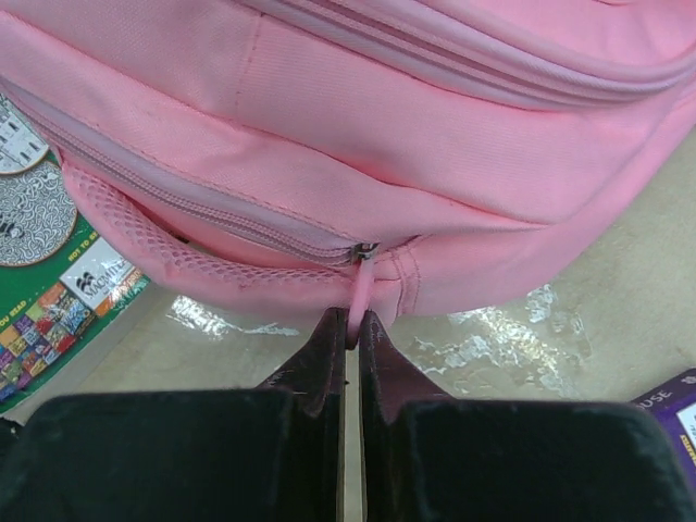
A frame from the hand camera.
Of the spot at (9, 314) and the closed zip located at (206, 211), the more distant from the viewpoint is the spot at (9, 314).
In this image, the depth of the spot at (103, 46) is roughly 11.3 cm.
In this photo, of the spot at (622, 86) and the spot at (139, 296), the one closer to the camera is the spot at (622, 86).
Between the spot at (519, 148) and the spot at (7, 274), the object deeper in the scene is the spot at (7, 274).
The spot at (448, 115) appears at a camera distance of 11.9 cm.
